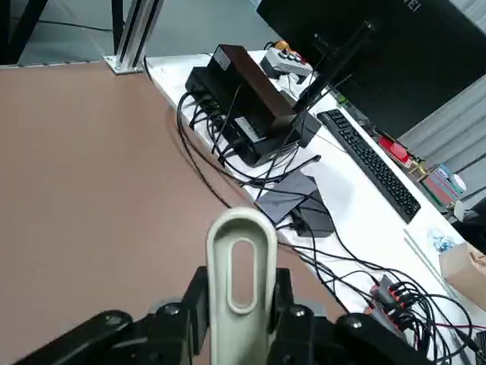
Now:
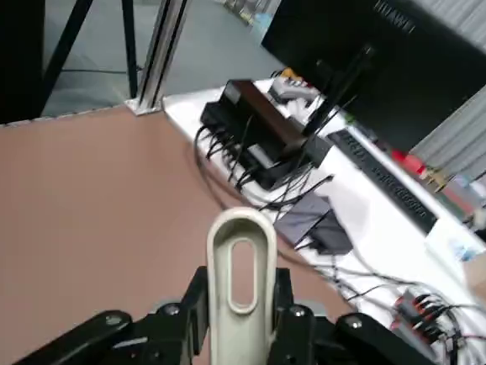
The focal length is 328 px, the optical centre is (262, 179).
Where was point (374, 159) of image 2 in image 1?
[362, 143]
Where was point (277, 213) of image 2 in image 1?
[260, 190]
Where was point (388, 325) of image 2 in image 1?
[363, 311]
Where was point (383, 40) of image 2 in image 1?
[386, 17]
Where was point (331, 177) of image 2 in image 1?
[318, 157]
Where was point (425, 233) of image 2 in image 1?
[406, 221]
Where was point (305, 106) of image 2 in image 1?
[297, 82]
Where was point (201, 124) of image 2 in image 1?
[186, 90]
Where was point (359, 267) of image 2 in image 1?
[338, 250]
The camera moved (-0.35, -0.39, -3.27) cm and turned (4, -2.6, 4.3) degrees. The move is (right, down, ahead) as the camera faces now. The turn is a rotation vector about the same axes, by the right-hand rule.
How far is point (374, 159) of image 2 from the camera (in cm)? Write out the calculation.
Match in image 1: (362, 143)
Lens distortion: small
Without the rotation = (362, 143) rotated by (-4, 2.6, -4.3) degrees = (376, 158)
Parallax in x = 376 - 374 = 2 px, too small to triangulate
Depth ≈ 113.2 cm
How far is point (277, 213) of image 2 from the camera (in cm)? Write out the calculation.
Match in image 1: (260, 190)
Lens distortion: small
Without the rotation = (260, 190) rotated by (-4, 2.6, -4.3) degrees = (277, 213)
Parallax in x = 277 - 277 = 0 px, too small to triangulate
Depth ≈ 73.3 cm
